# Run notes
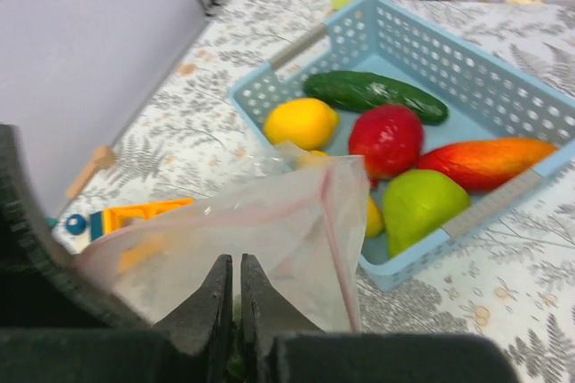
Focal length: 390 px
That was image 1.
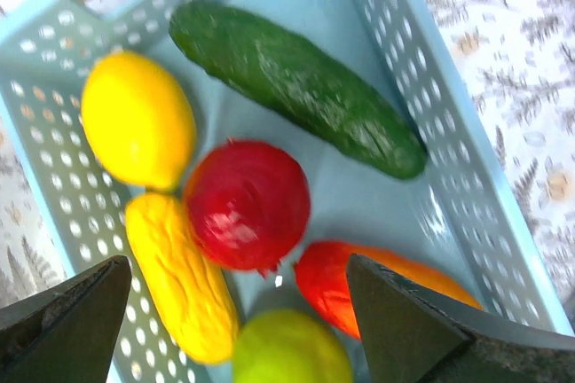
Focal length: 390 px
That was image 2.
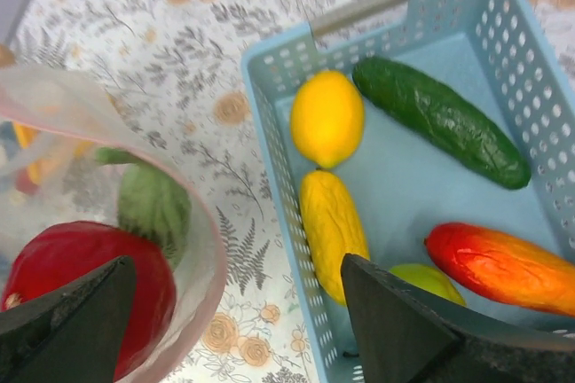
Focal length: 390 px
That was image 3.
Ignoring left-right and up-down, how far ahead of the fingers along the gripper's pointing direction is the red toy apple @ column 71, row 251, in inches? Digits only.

0.3

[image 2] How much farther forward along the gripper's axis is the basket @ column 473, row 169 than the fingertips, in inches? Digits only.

1.5

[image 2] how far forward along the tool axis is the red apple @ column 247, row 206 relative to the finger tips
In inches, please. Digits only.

1.9

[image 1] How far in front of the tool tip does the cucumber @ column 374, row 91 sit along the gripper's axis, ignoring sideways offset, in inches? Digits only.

11.9

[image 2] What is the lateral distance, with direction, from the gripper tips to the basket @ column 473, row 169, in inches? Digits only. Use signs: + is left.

-4.0

